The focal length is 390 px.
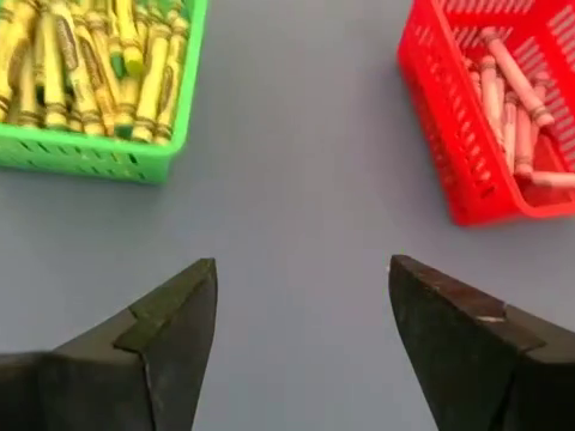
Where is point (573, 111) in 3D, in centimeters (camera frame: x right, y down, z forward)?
(17.3, -6.3, 24.4)

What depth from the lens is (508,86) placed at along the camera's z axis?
0.248 meters

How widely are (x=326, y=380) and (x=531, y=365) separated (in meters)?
0.135

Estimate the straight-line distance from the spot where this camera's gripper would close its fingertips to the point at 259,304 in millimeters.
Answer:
82

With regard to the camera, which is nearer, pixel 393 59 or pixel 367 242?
pixel 367 242

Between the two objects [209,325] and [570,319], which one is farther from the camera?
[570,319]

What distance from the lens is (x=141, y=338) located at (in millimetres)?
63

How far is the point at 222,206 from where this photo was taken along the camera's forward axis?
0.200m

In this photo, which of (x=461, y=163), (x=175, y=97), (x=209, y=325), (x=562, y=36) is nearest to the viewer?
(x=209, y=325)

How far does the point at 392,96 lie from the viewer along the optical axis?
252 mm

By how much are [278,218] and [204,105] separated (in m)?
0.079

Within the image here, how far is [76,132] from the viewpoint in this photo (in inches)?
6.96

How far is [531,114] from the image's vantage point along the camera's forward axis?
0.233 metres

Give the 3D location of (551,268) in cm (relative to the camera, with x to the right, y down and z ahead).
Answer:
(15.1, 3.0, 22.9)

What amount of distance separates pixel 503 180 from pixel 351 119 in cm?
9.4

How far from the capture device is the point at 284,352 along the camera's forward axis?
18.1cm

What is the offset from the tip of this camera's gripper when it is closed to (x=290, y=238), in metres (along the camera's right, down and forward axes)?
(-0.004, -0.007, 0.092)

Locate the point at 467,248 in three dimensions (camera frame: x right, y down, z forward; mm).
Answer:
(100, 18, 222)

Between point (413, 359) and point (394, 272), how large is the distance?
2.2 cm

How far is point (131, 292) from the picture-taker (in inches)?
6.91

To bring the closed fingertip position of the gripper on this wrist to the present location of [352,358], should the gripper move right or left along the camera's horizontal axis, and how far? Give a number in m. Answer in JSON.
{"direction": "right", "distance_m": 0.026}

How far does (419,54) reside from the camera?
0.232 metres

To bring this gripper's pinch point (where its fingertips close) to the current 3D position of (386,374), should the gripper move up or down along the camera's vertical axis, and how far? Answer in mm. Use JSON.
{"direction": "down", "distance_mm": 57}

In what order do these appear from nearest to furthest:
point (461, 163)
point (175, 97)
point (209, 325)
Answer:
point (209, 325), point (175, 97), point (461, 163)

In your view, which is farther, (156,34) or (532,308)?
(532,308)

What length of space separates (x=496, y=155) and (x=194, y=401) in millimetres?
162

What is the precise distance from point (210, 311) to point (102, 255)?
0.355ft
